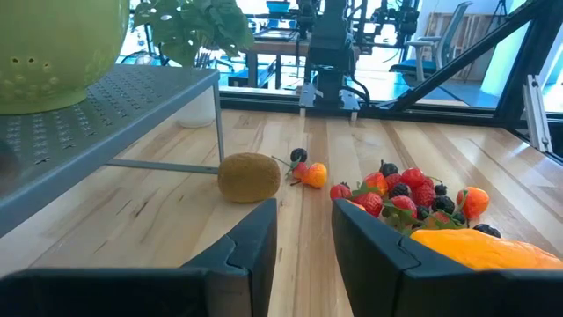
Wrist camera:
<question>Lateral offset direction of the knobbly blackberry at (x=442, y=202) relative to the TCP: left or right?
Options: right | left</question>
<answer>right</answer>
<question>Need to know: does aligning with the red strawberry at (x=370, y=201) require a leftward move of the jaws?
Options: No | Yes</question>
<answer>No</answer>
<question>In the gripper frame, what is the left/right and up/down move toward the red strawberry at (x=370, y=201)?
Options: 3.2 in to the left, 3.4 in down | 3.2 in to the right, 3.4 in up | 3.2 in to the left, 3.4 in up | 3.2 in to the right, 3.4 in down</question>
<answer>3.2 in to the right, 3.4 in down</answer>
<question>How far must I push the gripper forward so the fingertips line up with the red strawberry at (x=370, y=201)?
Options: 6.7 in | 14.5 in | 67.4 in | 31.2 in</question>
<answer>6.7 in</answer>
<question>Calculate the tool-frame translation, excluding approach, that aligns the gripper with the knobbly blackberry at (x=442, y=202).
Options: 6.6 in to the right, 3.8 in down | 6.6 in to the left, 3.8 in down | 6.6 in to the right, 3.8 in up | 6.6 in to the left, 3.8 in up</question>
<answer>6.6 in to the right, 3.8 in down</answer>
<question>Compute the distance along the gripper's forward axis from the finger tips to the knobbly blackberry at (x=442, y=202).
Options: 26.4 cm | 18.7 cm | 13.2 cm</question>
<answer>18.7 cm</answer>
